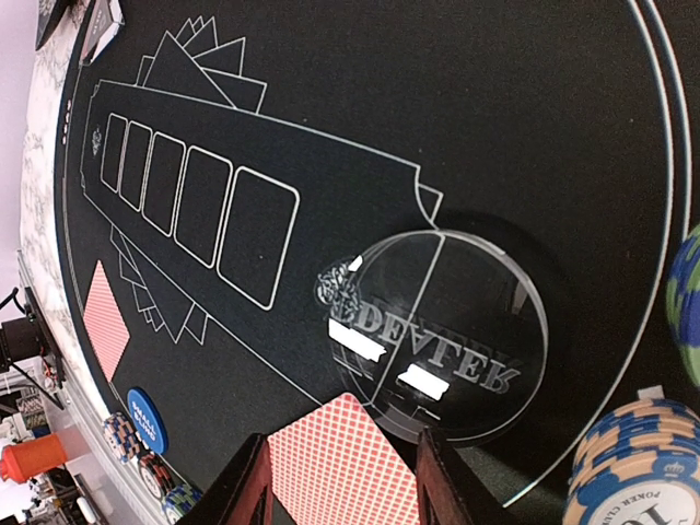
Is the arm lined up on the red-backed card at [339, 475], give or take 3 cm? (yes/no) No.
